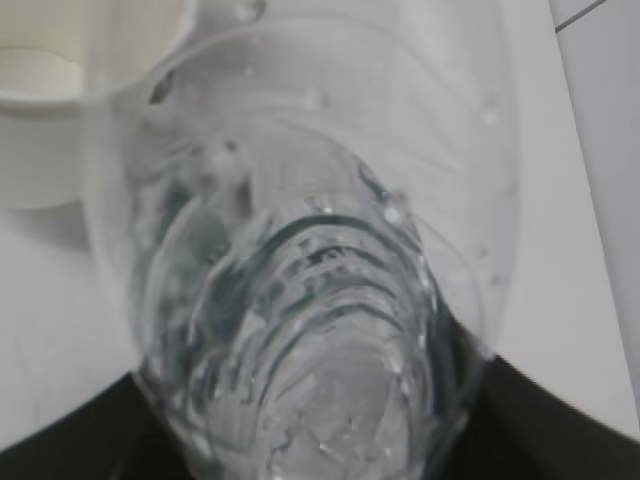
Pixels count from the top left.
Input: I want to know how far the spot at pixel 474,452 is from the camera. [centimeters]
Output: 7.5
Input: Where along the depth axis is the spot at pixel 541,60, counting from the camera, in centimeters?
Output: 49.7
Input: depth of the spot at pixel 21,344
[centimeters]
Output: 18.7
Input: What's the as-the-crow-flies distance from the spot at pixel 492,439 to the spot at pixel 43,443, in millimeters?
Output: 60
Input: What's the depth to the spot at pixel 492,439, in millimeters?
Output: 67
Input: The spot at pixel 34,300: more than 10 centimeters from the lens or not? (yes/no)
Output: yes
